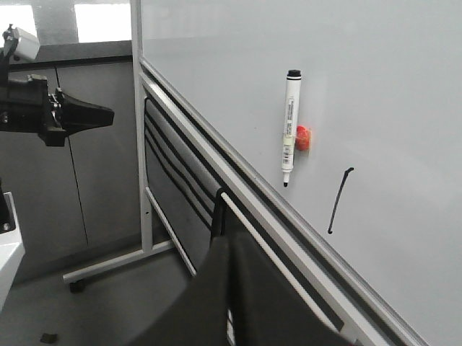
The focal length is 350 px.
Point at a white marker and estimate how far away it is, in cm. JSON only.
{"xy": [294, 76], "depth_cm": 38.5}
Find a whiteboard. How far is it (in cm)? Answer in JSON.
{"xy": [379, 63], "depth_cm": 30.4}
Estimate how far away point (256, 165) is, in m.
0.507
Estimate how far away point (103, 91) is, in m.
0.938
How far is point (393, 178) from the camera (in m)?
0.316
